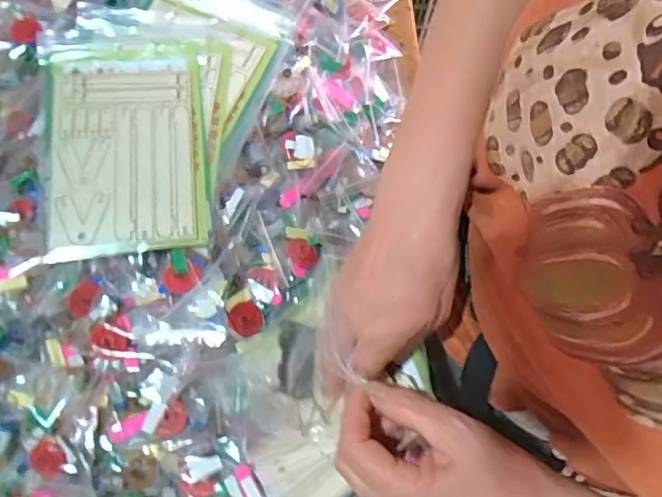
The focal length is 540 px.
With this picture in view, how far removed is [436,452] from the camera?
302 millimetres

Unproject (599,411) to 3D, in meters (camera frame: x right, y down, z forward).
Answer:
(0.118, 0.072, 0.236)

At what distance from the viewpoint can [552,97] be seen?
0.229 metres

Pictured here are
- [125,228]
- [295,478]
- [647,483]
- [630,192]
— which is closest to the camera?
[630,192]

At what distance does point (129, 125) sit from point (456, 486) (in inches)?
16.95

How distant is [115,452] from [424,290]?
33.8 centimetres

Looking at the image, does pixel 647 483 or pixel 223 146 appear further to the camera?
pixel 223 146

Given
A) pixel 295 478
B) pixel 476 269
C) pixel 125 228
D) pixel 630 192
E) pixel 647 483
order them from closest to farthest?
pixel 630 192 → pixel 647 483 → pixel 476 269 → pixel 295 478 → pixel 125 228

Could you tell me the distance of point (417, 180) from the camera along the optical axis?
31.1cm

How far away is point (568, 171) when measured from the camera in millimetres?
228

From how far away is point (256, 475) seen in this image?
18.72 inches

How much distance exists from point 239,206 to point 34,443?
0.275m

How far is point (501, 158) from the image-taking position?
0.911ft

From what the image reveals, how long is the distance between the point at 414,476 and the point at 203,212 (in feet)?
1.028

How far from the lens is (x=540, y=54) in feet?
0.776

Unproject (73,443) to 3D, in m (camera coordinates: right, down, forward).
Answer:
(-0.221, 0.168, 0.462)

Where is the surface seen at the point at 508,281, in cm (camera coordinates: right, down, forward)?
(9.6, 1.8, 29.1)

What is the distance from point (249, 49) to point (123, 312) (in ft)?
0.982

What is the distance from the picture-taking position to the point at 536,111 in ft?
0.789

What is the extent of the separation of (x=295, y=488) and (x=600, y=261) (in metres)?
0.333

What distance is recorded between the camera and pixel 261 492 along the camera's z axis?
18.62 inches

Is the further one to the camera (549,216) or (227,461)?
(227,461)

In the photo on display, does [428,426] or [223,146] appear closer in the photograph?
[428,426]
